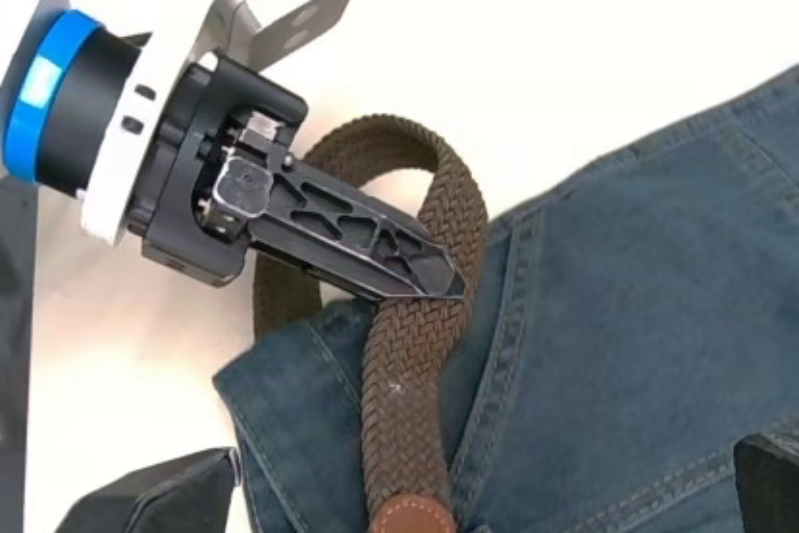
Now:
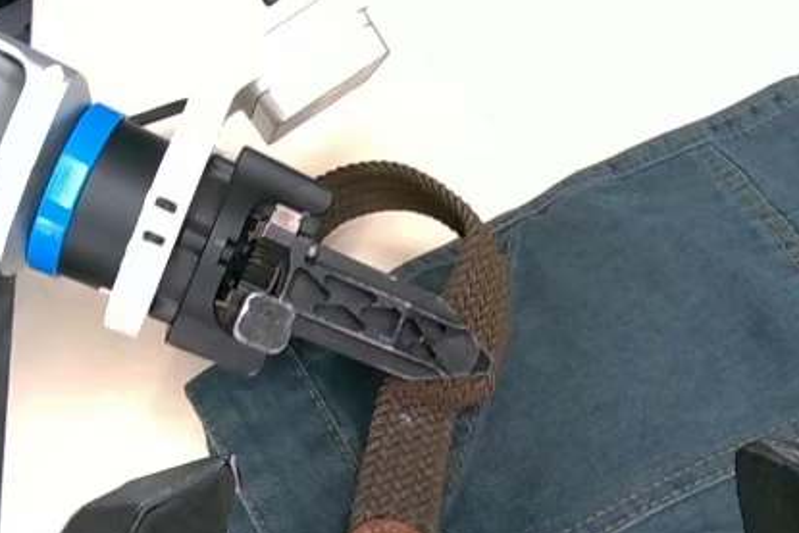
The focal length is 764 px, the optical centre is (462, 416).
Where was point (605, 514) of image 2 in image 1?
[639, 497]
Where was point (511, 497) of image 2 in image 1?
[543, 481]
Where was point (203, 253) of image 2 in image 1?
moved
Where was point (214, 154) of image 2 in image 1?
moved
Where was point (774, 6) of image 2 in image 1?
out of view
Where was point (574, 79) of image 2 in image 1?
[593, 67]
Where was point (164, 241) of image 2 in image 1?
moved
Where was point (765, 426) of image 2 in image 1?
out of view
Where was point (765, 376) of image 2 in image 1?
[798, 355]
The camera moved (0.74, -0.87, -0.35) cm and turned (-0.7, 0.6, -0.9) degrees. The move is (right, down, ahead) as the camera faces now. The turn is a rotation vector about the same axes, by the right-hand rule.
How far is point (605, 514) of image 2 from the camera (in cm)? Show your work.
Match in image 1: (639, 497)
Lens distortion: small
Corrected for the turn = (639, 497) rotated by (0.7, -0.6, 0.9) degrees = (629, 490)
Parallax in x = 629 - 605 = 24 px
Pixels from centre = 629 - 462 = 167 px
Depth = (focal length * move right - pixels from centre * move ahead) / parallax = (764 * 0.74 - 167 * (-0.35)) / 24 = (565.36 - (-58.45)) / 24 = 623.81 / 24 = 26.0 cm
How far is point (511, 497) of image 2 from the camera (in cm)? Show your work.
Match in image 1: (543, 481)
Lens distortion: small
Corrected for the turn = (543, 481) rotated by (0.7, -0.6, 0.9) degrees = (534, 473)
Parallax in y = 473 - 497 = -24 px
Pixels from centre = 473 - 416 = 57 px
Depth = (focal length * move down - pixels from centre * move ahead) / parallax = (764 * (-0.87) - 57 * (-0.35)) / (-24) = (-664.68 - (-19.95)) / (-24) = -644.73 / (-24) = 26.9 cm
